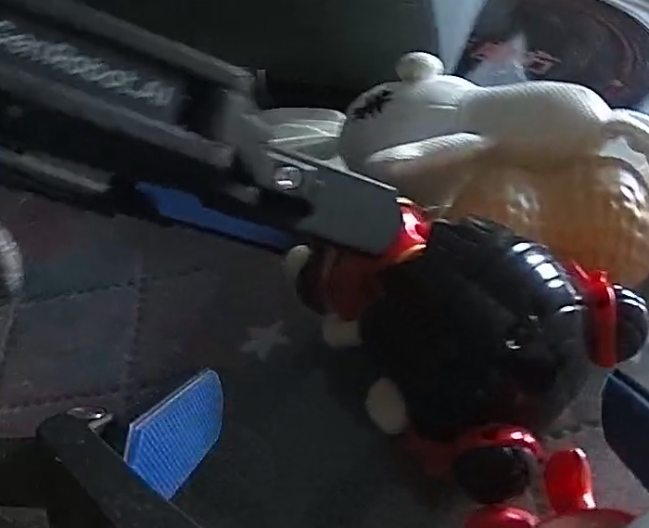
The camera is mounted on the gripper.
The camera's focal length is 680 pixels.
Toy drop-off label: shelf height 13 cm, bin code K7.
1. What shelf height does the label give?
The label gives a shelf height of 13 cm.
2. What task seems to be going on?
Handling toys with a gripper
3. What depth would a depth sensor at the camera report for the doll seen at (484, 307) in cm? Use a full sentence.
The distance from the camera to the doll seen at (484, 307) comes out to 16.2cm.
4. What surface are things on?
They are on a dark, quilted fabric surface with a pale star on it.
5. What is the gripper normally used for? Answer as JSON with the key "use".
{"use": "grasping and holding objects"}
